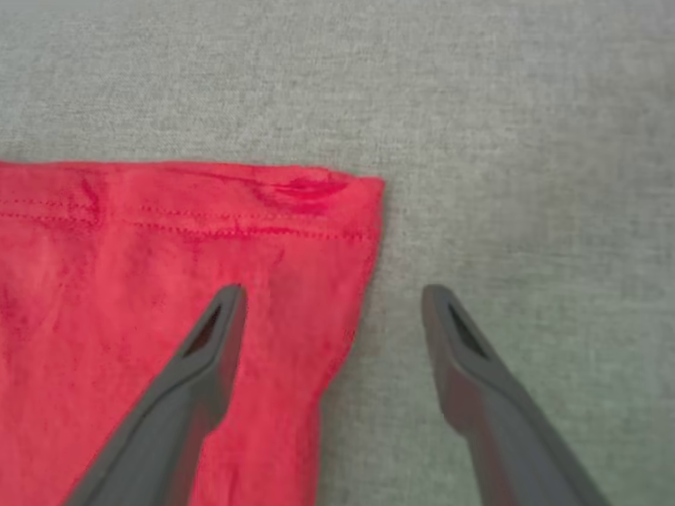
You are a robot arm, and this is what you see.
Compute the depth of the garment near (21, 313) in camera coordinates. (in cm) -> 15.0 cm, roughly.
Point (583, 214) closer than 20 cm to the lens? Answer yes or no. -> yes
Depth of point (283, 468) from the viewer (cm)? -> I'd estimate 12.4 cm.
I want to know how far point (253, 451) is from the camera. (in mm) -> About 127 mm.
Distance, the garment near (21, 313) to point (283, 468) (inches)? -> Approximately 4.2 in.
